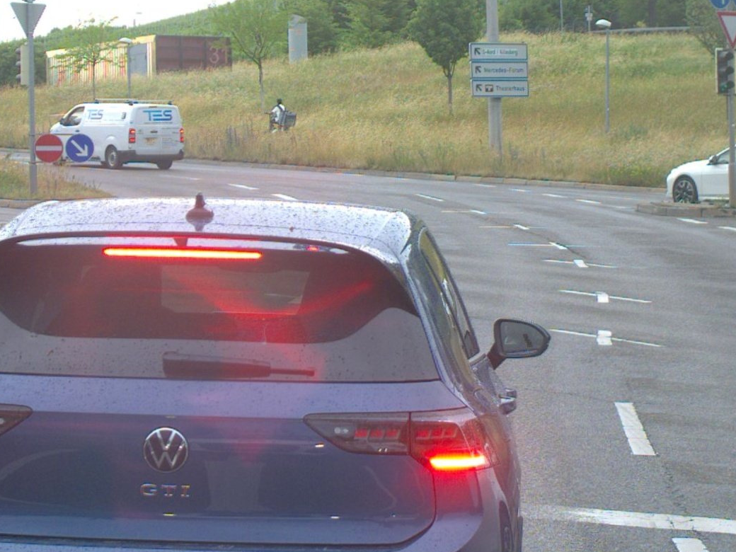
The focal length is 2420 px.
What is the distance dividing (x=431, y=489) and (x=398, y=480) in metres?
0.08

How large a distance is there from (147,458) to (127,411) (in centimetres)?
13

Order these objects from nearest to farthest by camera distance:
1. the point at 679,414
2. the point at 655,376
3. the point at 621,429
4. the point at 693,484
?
1. the point at 693,484
2. the point at 621,429
3. the point at 679,414
4. the point at 655,376

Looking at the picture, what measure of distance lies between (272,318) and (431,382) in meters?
0.40

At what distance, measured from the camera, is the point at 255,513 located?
18.9 feet

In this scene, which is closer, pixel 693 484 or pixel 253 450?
pixel 253 450

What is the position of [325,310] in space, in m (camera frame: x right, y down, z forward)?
(-0.10, 0.08, 5.78)

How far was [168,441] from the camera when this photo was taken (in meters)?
5.77

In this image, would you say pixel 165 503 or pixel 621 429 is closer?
pixel 165 503

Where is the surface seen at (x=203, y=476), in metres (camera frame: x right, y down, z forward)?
(-0.39, 0.47, 5.76)

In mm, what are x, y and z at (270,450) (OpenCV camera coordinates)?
(-231, 413, 5783)

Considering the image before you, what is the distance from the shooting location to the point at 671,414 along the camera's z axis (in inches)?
630

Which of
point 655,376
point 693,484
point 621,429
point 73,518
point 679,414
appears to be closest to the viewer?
point 73,518

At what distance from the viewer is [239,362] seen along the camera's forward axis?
5.82 m

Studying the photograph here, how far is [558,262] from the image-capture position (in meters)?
32.3

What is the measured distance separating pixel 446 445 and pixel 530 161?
196ft

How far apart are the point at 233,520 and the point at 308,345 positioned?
17.8 inches

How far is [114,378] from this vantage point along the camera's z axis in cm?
583

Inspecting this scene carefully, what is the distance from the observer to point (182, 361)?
5730 millimetres

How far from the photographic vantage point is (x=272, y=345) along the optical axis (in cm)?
583

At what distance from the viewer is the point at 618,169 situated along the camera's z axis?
6205cm

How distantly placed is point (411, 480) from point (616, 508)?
233 inches
